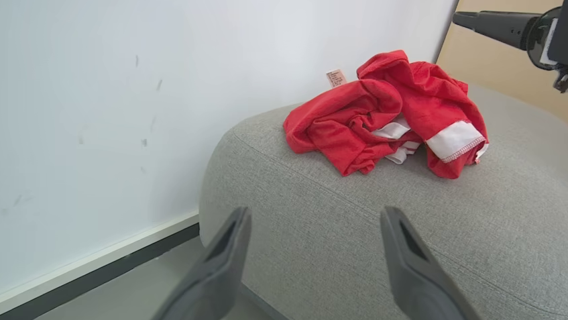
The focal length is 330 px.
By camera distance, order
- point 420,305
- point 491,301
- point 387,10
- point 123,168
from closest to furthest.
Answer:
1. point 420,305
2. point 491,301
3. point 123,168
4. point 387,10

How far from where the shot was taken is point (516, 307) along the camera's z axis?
28.7cm

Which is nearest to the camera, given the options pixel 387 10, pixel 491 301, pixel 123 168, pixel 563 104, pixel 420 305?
pixel 420 305

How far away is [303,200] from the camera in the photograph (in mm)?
412

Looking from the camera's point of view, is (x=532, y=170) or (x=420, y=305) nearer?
(x=420, y=305)

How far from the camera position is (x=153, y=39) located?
50.8cm

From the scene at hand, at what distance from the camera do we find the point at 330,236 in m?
0.39

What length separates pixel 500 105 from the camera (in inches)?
32.60

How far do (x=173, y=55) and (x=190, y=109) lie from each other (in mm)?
94

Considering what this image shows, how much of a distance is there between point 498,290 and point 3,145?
23.14 inches

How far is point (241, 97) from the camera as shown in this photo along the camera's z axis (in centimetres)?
68.5

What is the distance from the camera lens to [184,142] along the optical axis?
619mm

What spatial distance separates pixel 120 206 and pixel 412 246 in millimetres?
561

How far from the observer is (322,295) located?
401 millimetres

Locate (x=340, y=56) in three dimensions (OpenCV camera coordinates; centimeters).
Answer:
(15.3, -27.4, 89.6)

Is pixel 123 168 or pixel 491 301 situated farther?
pixel 123 168

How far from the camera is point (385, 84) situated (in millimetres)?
394

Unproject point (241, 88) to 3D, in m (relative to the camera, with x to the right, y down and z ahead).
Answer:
(-0.082, -0.138, 0.677)

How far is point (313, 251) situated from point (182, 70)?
364 mm

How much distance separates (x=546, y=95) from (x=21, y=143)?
161.5 centimetres

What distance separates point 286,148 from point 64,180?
0.32m

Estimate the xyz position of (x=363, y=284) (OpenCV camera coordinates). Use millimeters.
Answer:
(95, 148, 363)

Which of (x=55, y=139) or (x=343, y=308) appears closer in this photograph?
(x=343, y=308)
